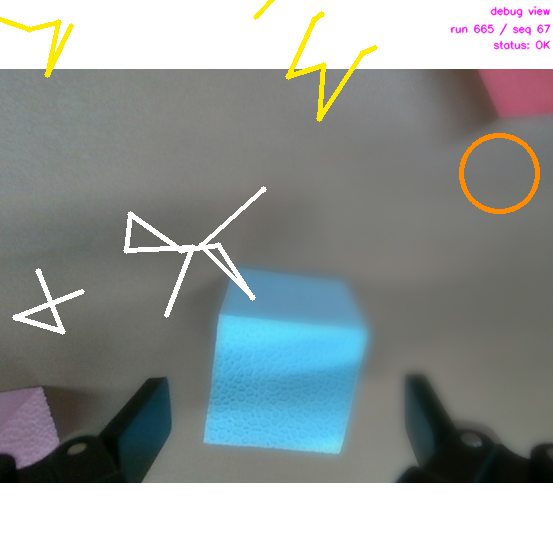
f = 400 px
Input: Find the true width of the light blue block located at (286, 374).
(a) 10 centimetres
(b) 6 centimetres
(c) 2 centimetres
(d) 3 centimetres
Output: b
